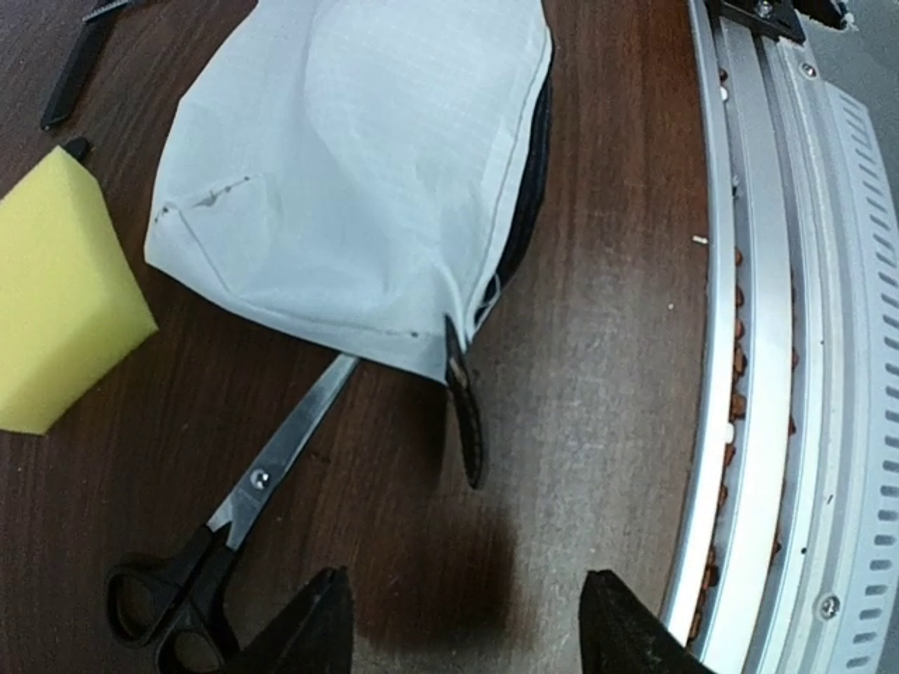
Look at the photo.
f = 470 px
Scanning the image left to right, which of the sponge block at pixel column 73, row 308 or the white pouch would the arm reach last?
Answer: The white pouch
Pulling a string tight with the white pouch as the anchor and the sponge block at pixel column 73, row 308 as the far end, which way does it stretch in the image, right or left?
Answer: Left
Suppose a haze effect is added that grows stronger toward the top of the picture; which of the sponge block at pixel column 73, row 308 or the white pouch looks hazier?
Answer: The white pouch
